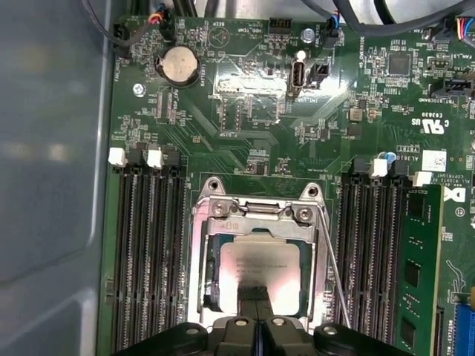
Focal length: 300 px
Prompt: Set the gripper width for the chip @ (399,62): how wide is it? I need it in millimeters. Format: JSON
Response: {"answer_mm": 12}

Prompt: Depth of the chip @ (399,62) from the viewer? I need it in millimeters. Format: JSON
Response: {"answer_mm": 163}

